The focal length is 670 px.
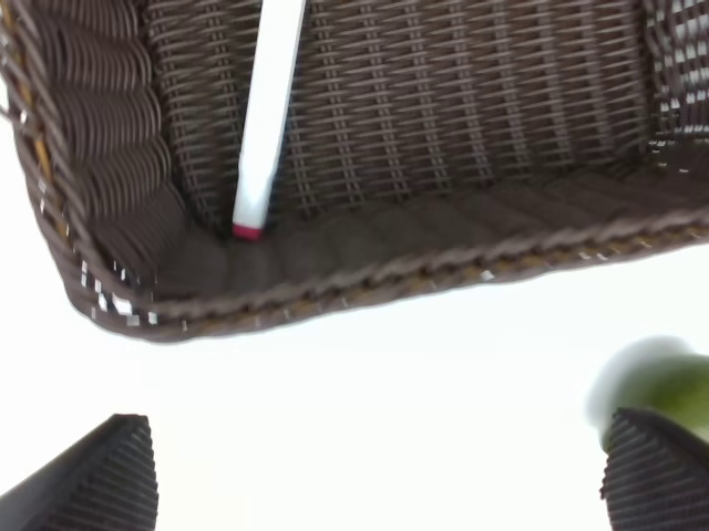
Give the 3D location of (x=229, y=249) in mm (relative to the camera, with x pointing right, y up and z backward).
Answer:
(-53, 8, -272)

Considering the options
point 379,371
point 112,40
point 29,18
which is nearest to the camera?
point 29,18

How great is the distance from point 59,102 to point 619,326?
26.0 centimetres

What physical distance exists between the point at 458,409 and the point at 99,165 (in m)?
0.192

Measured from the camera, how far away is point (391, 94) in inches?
11.87

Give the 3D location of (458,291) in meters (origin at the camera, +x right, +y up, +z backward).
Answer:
(0.045, -0.010, -0.311)

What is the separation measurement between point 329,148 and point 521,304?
0.377ft

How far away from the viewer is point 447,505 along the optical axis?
1.067 ft

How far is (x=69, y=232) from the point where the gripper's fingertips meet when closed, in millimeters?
125

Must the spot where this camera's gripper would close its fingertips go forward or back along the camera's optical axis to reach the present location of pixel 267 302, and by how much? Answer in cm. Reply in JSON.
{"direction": "forward", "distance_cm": 8.3}

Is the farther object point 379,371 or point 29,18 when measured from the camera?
point 379,371

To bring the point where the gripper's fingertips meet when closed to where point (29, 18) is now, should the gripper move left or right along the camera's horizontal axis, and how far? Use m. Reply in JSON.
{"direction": "left", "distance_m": 0.104}

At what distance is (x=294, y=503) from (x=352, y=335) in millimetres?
83

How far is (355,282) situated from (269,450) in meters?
0.127

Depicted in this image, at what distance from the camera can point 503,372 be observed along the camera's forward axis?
0.320 m

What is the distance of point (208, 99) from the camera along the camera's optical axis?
291mm

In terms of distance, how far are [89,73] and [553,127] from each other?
0.200 metres

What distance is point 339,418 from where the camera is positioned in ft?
1.018

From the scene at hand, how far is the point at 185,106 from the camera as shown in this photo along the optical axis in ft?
0.951

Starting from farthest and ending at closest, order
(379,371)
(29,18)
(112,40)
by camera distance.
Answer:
1. (379,371)
2. (112,40)
3. (29,18)

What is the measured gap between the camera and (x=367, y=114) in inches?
11.85

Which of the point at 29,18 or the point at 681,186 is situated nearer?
the point at 29,18

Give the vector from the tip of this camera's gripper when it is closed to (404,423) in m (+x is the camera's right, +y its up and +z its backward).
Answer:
(0.017, -0.042, -0.192)

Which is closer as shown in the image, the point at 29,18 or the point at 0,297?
the point at 29,18

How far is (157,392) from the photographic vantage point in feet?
0.969

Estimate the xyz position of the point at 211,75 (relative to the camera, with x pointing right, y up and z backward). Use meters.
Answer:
(-0.064, 0.083, -0.290)

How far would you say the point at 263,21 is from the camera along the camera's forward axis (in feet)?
0.913
